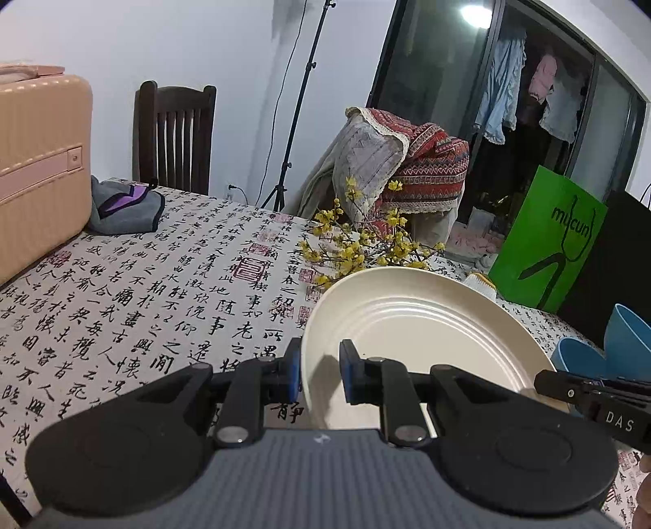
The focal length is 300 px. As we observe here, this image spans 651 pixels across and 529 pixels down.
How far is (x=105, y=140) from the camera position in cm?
51.7

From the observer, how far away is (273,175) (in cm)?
168.0

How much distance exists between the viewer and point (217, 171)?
1.288m

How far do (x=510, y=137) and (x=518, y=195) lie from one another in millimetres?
1105

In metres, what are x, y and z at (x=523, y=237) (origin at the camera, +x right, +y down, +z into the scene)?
(0.404, -0.068, 0.516)

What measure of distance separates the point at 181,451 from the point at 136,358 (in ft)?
0.784

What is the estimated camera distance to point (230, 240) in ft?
1.525

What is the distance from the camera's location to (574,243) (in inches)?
18.00

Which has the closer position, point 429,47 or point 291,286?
point 291,286

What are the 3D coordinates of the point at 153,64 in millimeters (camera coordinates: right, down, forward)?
(-441, -535, 561)

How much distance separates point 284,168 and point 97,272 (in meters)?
1.443

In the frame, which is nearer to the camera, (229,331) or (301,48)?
(229,331)

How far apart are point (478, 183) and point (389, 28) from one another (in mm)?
2254

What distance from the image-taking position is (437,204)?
3.366 feet

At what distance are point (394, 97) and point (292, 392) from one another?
199.3 cm

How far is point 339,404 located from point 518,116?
10.280ft

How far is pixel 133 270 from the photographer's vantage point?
13.23 inches

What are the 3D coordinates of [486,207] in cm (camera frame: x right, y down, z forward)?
(205.2, -79.3, 337.3)

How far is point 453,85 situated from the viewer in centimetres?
159.9

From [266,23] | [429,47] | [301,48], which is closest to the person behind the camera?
[266,23]

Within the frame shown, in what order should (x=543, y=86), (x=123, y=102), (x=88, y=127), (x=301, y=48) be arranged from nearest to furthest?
(x=88, y=127), (x=123, y=102), (x=301, y=48), (x=543, y=86)

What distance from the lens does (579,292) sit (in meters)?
0.497
